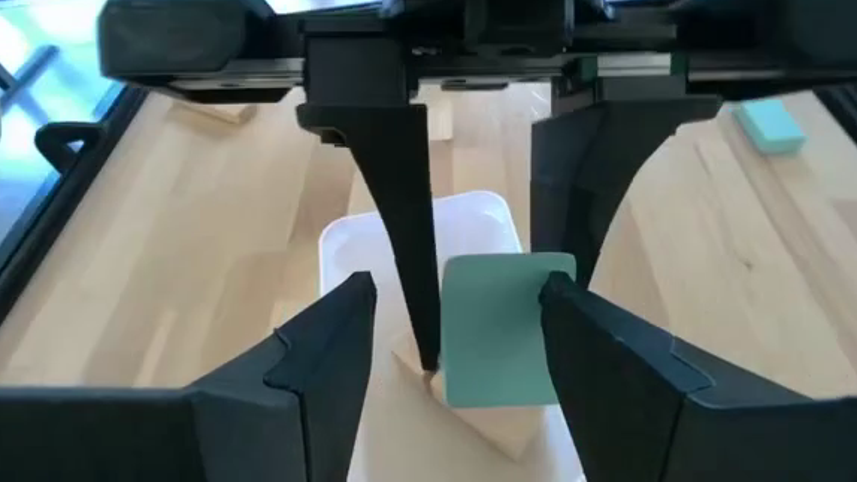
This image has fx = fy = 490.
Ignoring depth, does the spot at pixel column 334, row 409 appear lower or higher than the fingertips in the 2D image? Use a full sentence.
In the 2D image, the spot at pixel column 334, row 409 appears lower than the fingertips.

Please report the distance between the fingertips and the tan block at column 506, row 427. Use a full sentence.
The Euclidean distance from the gripper fingertips to the tan block at column 506, row 427 is 19 cm.

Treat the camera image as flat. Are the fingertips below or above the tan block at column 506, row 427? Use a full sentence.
In the camera image, the fingertips are above the tan block at column 506, row 427.

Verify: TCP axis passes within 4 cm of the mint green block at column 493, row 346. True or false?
true

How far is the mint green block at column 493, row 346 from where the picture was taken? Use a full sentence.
The distance between the lens and the mint green block at column 493, row 346 is 12 cm.

